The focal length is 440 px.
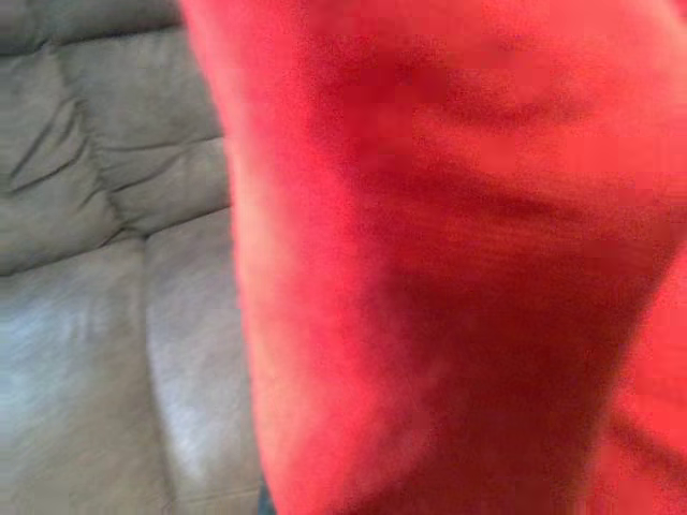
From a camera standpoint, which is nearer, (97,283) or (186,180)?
(97,283)

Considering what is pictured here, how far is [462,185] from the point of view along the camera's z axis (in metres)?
0.051

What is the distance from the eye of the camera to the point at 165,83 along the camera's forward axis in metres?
0.720

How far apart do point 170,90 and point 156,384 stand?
478 mm

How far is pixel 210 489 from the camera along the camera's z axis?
44.5 cm

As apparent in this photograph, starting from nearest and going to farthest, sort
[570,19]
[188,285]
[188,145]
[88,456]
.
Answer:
[570,19]
[88,456]
[188,285]
[188,145]

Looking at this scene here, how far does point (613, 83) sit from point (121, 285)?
0.707 meters

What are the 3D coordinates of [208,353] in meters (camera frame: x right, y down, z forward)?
(-0.164, 0.116, 0.525)

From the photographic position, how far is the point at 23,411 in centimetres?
48.0

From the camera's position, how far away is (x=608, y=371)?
5.3 centimetres

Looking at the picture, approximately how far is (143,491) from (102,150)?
0.543 meters

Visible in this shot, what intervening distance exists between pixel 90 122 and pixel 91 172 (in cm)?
8.0

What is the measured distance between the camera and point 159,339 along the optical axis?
1.827ft

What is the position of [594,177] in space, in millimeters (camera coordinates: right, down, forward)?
(29, -9, 51)

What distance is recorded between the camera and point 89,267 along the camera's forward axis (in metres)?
0.699

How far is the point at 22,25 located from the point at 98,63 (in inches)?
4.05

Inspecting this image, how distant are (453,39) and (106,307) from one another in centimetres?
66.5

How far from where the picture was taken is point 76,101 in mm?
705

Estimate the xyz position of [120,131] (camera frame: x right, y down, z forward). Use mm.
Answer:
(-373, -206, 726)

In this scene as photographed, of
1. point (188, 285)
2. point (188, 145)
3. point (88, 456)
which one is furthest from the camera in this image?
point (188, 145)

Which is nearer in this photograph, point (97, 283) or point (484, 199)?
point (484, 199)

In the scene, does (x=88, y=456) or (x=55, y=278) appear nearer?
(x=88, y=456)

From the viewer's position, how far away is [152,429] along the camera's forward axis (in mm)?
475
